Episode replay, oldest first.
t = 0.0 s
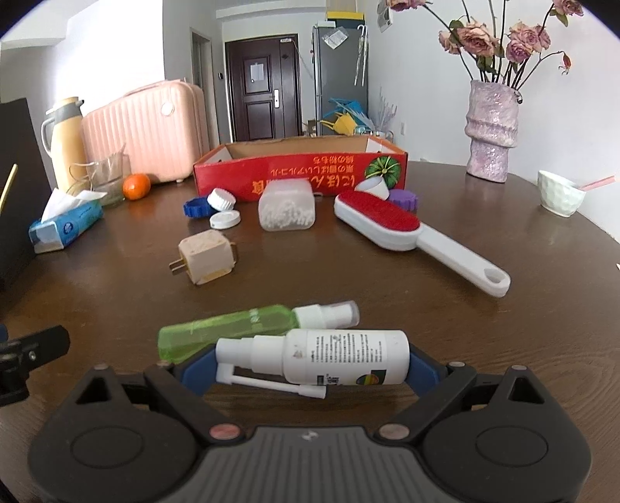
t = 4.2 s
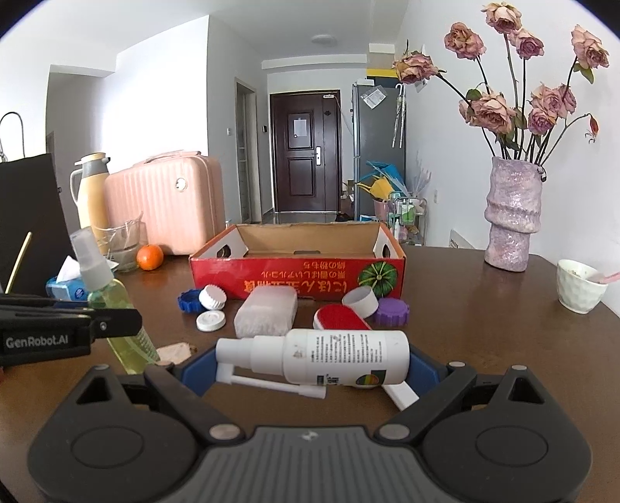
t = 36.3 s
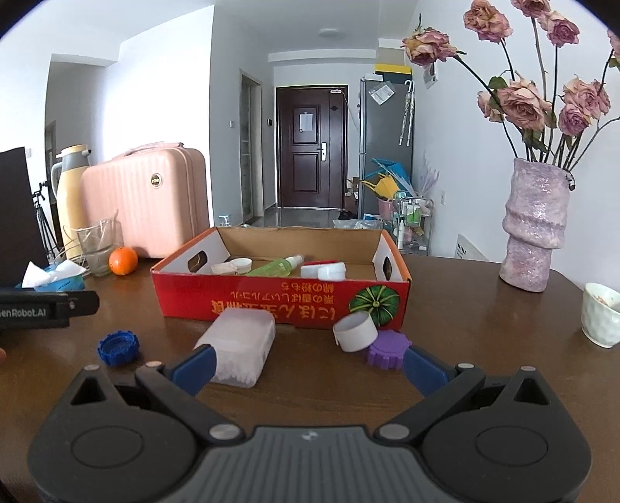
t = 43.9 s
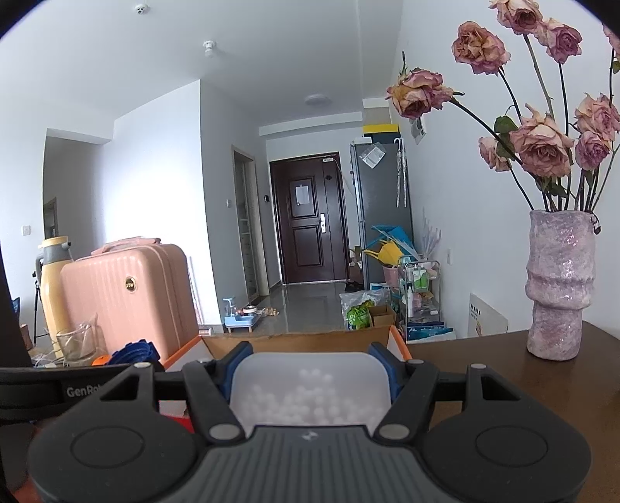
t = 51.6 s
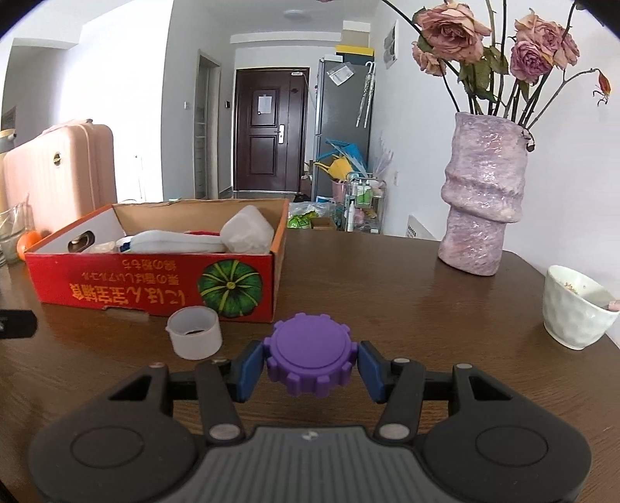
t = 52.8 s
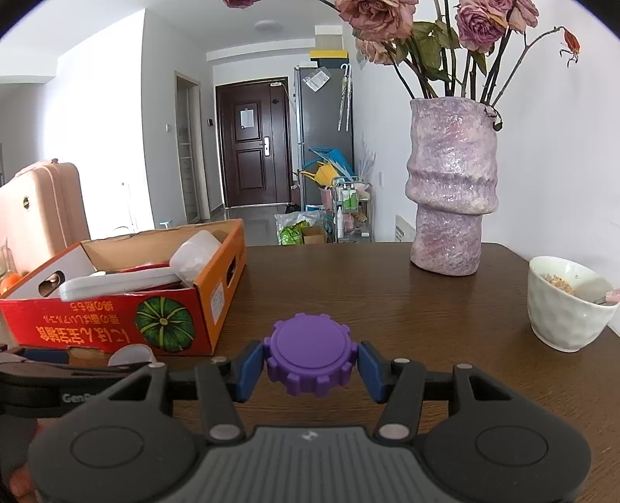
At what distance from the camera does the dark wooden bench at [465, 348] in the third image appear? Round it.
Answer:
Its depth is about 0.31 meters.
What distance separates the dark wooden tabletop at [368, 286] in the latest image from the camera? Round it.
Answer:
Depth: 0.36 meters.
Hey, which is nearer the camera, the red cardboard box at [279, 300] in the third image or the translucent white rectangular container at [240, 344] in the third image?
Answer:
It looks like the translucent white rectangular container is nearer.
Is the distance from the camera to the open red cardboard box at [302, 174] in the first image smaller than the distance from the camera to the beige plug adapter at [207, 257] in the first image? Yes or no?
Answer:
no
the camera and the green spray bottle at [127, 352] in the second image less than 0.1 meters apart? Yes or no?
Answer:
no
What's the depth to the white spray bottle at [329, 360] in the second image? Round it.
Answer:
Maybe 0.12 meters.
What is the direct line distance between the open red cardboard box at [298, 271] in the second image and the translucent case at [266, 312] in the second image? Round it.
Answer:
I'd say 0.10 meters.
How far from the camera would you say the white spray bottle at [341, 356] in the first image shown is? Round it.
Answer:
About 0.12 meters.
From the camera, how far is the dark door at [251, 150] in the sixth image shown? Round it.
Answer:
4.25 meters or so.
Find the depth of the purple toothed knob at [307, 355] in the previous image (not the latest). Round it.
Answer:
Maybe 0.13 meters.
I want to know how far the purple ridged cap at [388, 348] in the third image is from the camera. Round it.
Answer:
Around 0.29 meters.
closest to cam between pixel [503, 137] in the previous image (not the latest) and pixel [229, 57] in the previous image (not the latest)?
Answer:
Pixel [503, 137] in the previous image (not the latest) is closer to the camera.
